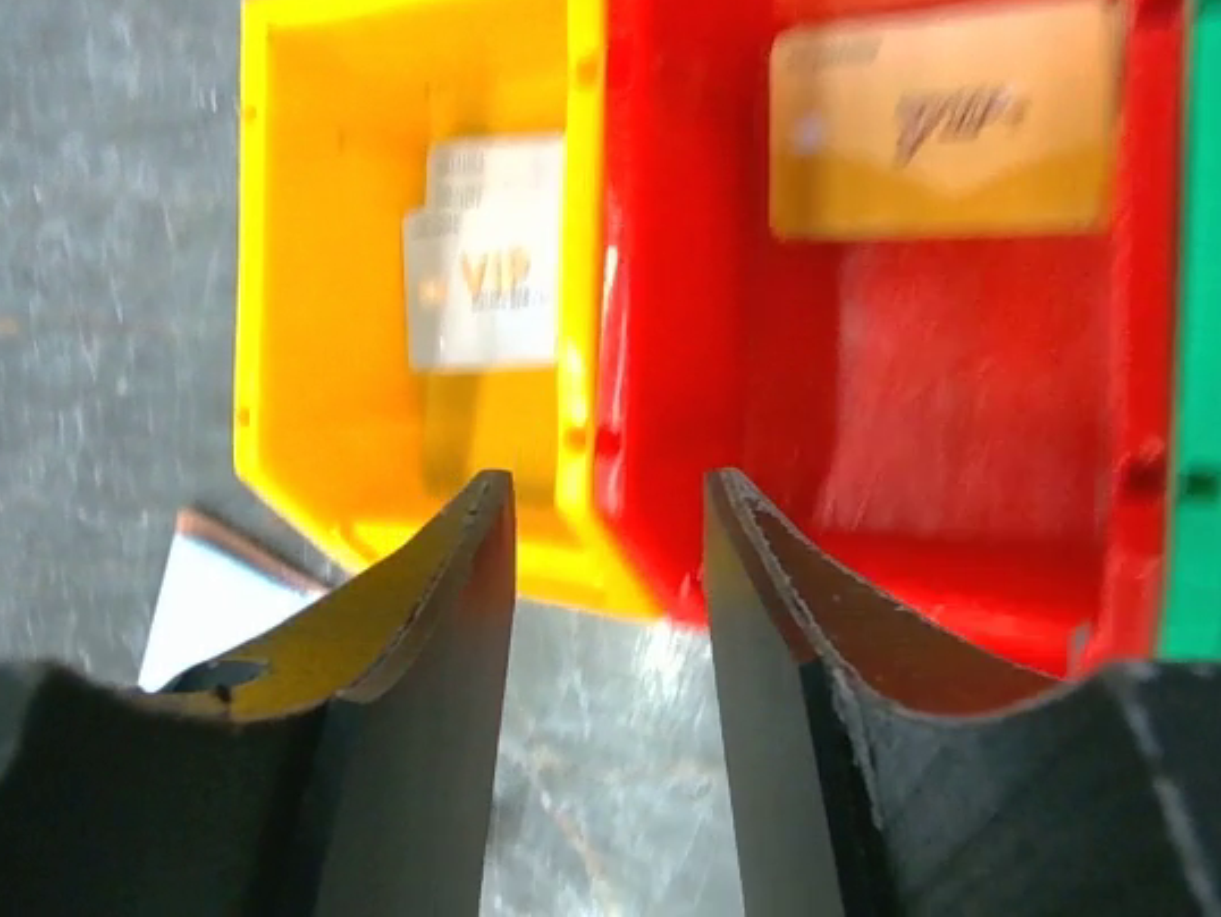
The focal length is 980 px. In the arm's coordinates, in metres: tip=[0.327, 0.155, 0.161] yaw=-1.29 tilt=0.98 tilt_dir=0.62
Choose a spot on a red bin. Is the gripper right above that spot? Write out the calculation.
Red bin: at (924, 377)
Spot straight below the gripper: (845, 442)
Error right in the image ≈ 0.023 m
Error up in the image ≈ 0.018 m
Image right, in the arm's axes = (cos(yaw), sin(yaw)) = (cos(-1.29), sin(-1.29)) = (0.277, -0.961)
Image up, in the arm's axes = (-sin(yaw), cos(yaw)) = (0.961, 0.277)
Move = error right × image right + error up × image up = 0.023 × (0.277, -0.961) + 0.018 × (0.961, 0.277) = (0.024, -0.017) m
Goal = tip + move = (0.327, 0.155) + (0.024, -0.017) = (0.351, 0.138) m
Length of the move = √(0.024² + (-0.017)²) = 0.029 m
Lined up (within 0.02 m)? 0.029 ≥ 0.02, so no
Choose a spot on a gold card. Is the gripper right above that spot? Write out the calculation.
Gold card: at (938, 110)
Spot straight below the gripper: (845, 442)
Error right in the image ≈ 0.030 m
Error up in the image ≈ 0.088 m
Image right, in the arm's axes = (cos(yaw), sin(yaw)) = (cos(-1.29), sin(-1.29)) = (0.277, -0.961)
Image up, in the arm's axes = (-sin(yaw), cos(yaw)) = (0.961, 0.277)
Move = error right × image right + error up × image up = 0.030 × (0.277, -0.961) + 0.088 × (0.961, 0.277) = (0.093, -0.004) m
Goal = tip + move = (0.327, 0.155) + (0.093, -0.004) = (0.420, 0.151) m
Length of the move = √(0.093² + (-0.004)²) = 0.093 m
Lined up (within 0.02 m)? 0.093 ≥ 0.02, so no
